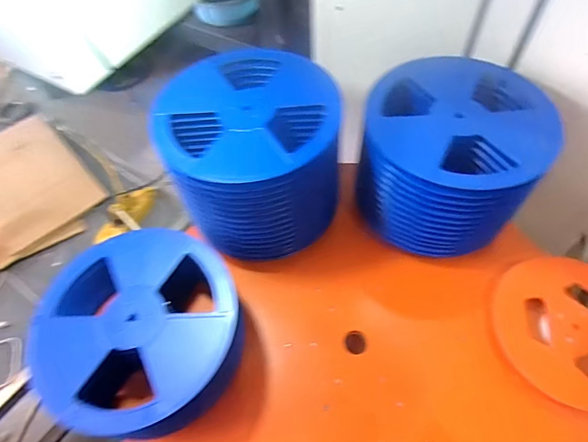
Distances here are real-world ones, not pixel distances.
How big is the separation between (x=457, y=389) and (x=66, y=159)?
1.105m

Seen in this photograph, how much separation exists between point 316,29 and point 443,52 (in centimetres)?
30.5

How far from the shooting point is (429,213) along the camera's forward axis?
2.289ft

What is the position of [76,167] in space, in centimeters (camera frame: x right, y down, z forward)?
(-60.8, -14.9, 110.6)

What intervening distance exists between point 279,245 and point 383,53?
50.3 cm

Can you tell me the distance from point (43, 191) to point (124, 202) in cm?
27.3

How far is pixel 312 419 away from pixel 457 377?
261 mm

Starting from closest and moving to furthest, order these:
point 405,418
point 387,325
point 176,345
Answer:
point 176,345
point 405,418
point 387,325

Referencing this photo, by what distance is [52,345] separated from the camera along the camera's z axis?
63.3cm

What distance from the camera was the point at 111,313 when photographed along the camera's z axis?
2.078 feet

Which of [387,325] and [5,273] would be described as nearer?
[387,325]

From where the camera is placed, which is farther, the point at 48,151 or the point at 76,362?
the point at 48,151

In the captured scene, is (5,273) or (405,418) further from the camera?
(5,273)

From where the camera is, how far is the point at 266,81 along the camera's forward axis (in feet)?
2.381

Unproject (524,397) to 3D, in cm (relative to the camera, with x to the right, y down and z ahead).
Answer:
(38.6, 29.5, 66.1)

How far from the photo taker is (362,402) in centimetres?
68.7

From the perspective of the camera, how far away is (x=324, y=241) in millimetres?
901

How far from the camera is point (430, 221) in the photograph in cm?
70.8

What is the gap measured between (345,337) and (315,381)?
3.86 inches

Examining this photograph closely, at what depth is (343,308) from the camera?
0.782 m

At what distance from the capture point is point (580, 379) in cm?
66.0

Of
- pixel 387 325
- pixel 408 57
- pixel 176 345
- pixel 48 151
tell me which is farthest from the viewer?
pixel 48 151

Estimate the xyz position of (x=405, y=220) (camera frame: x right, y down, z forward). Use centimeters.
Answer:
(20.5, -0.1, 72.4)
